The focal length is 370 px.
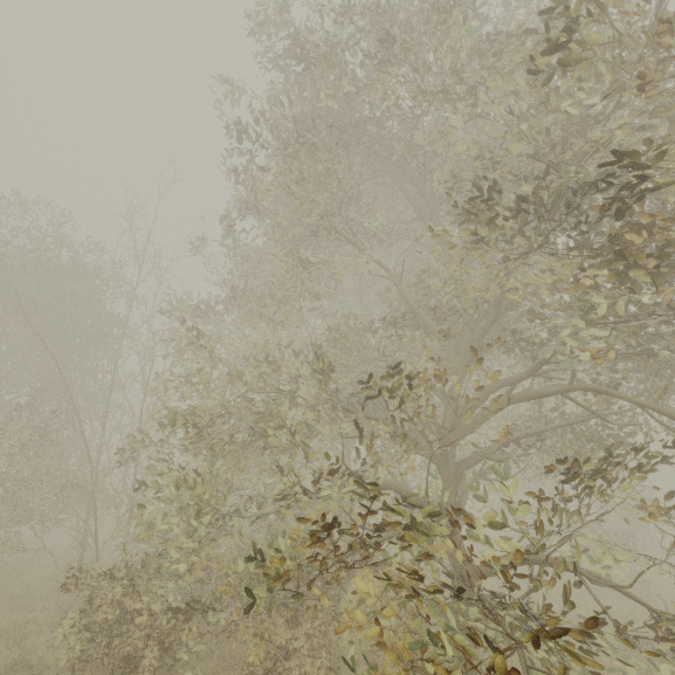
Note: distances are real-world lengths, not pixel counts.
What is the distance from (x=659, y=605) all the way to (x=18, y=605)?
65.0ft

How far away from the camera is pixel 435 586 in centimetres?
295

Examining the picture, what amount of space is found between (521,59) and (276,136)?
3.97 metres

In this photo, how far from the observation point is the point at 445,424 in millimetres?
7490

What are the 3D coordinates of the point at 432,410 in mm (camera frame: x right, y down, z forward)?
(1120, 865, 4483)

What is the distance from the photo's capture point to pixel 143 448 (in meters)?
9.00

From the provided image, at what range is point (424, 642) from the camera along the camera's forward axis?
2.55 meters

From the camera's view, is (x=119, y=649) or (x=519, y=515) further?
(x=119, y=649)

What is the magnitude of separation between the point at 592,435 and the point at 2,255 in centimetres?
1758

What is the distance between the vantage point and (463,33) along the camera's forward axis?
15.1 feet

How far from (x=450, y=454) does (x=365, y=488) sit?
4617 millimetres

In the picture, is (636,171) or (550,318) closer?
(636,171)

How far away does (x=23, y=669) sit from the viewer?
23.9 ft

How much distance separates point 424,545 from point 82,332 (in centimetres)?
1336

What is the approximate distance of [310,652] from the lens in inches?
278

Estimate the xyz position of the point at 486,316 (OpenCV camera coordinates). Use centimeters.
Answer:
(312, -44, 801)

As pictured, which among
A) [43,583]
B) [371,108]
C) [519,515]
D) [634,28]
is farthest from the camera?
[43,583]

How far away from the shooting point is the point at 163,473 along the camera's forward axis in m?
6.05

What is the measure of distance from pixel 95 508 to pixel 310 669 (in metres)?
7.80

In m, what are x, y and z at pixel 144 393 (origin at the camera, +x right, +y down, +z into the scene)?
(-6.20, 1.80, 11.80)

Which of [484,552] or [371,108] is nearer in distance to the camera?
[484,552]

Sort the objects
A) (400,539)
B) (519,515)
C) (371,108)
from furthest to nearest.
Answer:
(371,108), (400,539), (519,515)

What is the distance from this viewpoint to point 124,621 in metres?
7.33
